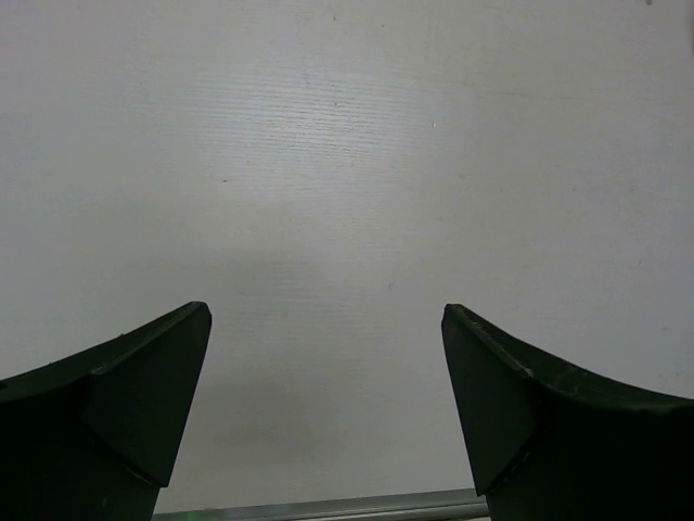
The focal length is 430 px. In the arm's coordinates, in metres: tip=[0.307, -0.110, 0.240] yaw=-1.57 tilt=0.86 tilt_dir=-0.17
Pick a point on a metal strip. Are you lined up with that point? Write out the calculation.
Metal strip: pixel (451, 504)
Going straight down, the gripper lands at: (285, 274)
Error right in the image: about 0.161 m
Error up in the image: about -0.229 m
Image right, in the arm's axes = (cos(yaw), sin(yaw)) = (cos(-1.57), sin(-1.57)) = (0.001, -1.000)
Image up, in the arm's axes = (-sin(yaw), cos(yaw)) = (1.000, 0.001)
Move = error right * image right + error up * image up = 0.161 * (0.001, -1.000) + (-0.229) * (1.000, 0.001) = (-0.229, -0.161) m
Target = tip + move = (0.307, -0.110) + (-0.229, -0.161) = (0.078, -0.271) m
Distance to move = sqrt((-0.229)^2 + (-0.161)^2) = 0.280 m
Lined up (within 0.02 m)? 0.280 >= 0.02, so no
